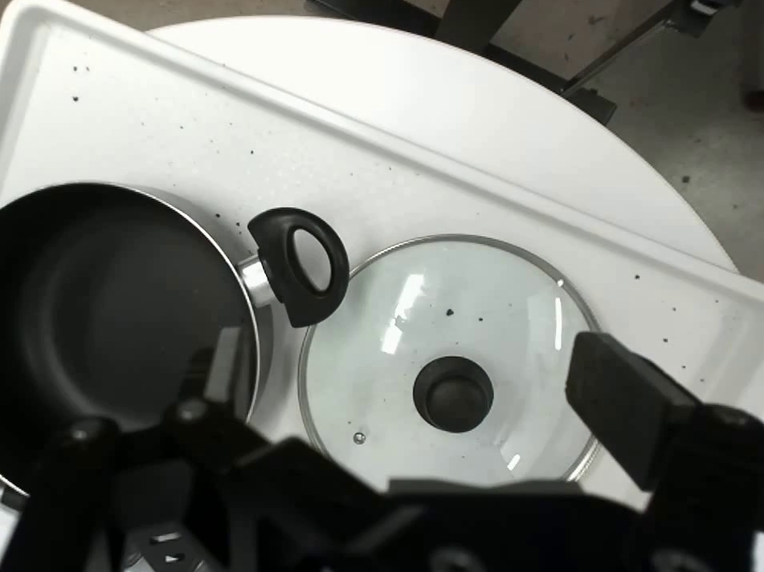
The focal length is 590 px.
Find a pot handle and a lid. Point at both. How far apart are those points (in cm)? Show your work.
Pot handle: pixel (311, 304), depth ~ 39.2 cm
Lid: pixel (435, 362), depth ~ 46.4 cm
Difference across the image ~ 11.1 cm
Depth difference = 46.4 - 39.2 = 7.2 cm
Distance = sqrt(difference across the image**2 + depth difference**2) = sqrt(11.1**2 + 7.2**2) = 13.2 cm
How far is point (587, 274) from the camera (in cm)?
47.0
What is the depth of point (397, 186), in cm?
48.2
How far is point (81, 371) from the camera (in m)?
0.54
